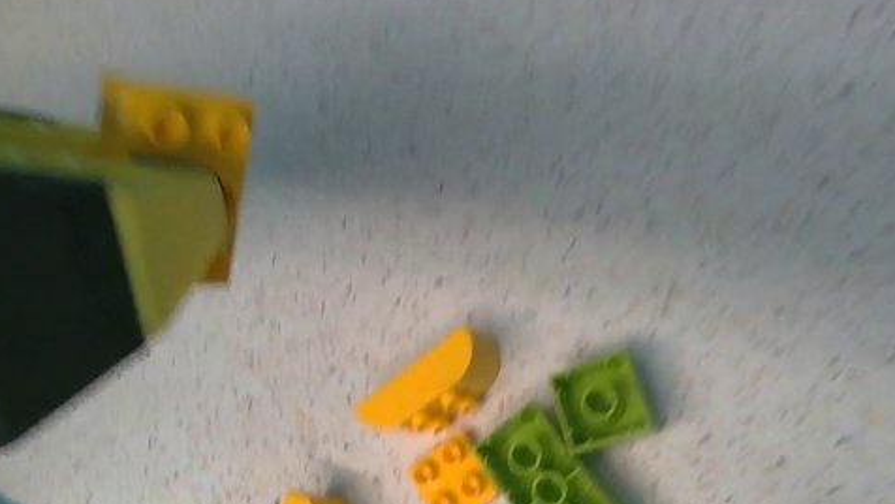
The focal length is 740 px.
Turned upside down by a half turn, would the image show the lime-green lego at [604, 409] in its left half? Return JSON.
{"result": "yes"}
To grab the lime-green lego at [604, 409] from the side while staying clear of the orange lego at [454, 482], approach from its right or left side, camera's view? Return JSON.
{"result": "right"}
